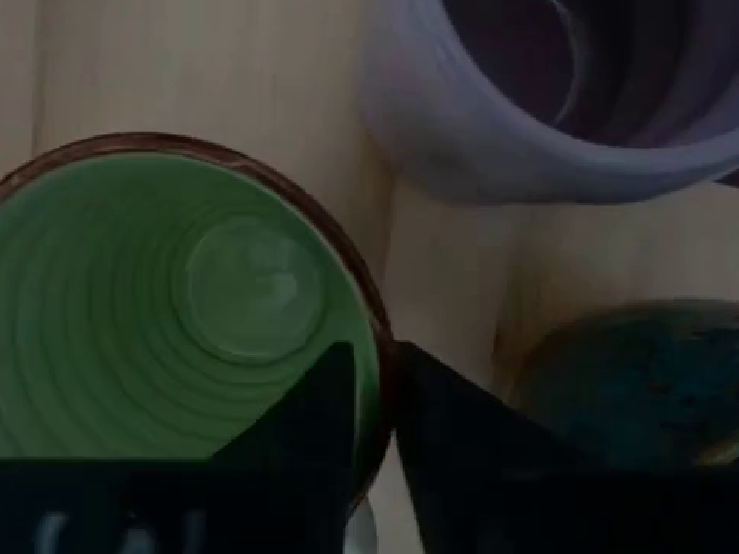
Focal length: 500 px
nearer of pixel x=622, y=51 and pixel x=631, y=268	Pixel x=622, y=51
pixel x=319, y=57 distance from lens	7.0 inches
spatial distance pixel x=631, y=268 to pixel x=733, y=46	4.0 inches
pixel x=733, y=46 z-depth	4.4 inches
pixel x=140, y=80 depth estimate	7.0 inches
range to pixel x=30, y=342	4.5 inches
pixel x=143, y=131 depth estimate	7.0 inches
